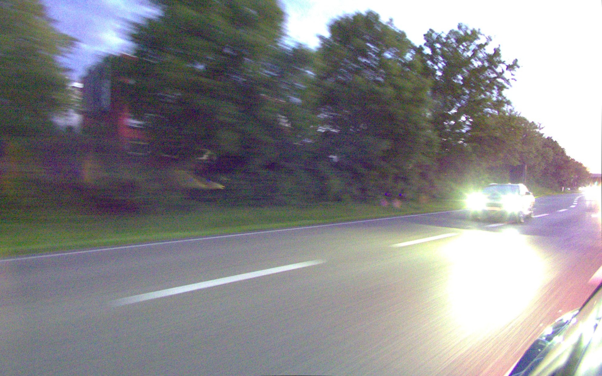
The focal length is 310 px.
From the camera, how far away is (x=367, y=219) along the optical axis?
42.7ft

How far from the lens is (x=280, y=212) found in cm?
1409

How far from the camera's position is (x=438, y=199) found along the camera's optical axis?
26057 mm

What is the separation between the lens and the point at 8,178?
385 inches

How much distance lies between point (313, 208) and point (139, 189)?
7621 millimetres

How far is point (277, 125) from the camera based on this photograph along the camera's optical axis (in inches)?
608

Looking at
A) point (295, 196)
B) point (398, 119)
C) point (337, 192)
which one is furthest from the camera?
point (398, 119)

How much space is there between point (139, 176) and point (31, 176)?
3.21 m

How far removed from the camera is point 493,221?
12.9m

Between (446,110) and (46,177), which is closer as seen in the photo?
(46,177)

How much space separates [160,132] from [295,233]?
796 cm

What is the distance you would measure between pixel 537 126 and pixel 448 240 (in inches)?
2213

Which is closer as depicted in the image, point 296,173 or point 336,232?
point 336,232

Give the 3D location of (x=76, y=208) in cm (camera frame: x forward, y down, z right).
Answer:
(1056, 78, -746)

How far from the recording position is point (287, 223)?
11591 millimetres

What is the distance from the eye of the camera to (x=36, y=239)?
809 cm

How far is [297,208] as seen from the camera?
1646 centimetres

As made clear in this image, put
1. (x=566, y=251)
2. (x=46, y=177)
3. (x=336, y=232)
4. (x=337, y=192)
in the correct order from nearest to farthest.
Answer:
(x=566, y=251), (x=336, y=232), (x=46, y=177), (x=337, y=192)

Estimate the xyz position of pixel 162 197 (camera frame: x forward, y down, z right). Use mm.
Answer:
(12420, 503, -5375)

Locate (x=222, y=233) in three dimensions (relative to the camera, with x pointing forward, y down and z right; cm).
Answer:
(913, 140, -218)

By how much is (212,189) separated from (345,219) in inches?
235

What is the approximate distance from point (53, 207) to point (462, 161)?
114 feet

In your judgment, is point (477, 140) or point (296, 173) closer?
point (296, 173)
